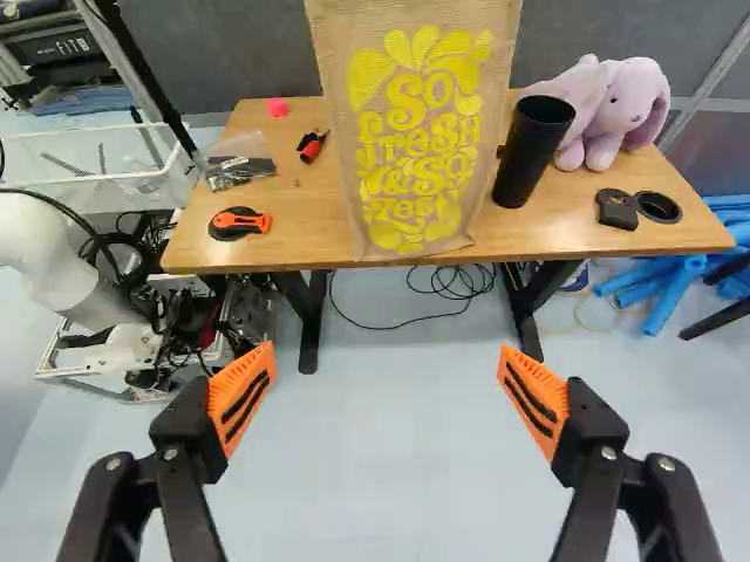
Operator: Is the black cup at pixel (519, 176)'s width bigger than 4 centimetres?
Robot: yep
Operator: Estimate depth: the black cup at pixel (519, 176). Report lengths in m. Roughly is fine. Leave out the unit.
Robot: 0.49
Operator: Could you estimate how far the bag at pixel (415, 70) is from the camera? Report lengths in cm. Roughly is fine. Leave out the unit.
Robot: 28
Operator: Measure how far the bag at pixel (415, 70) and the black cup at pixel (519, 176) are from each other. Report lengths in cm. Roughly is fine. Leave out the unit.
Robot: 29
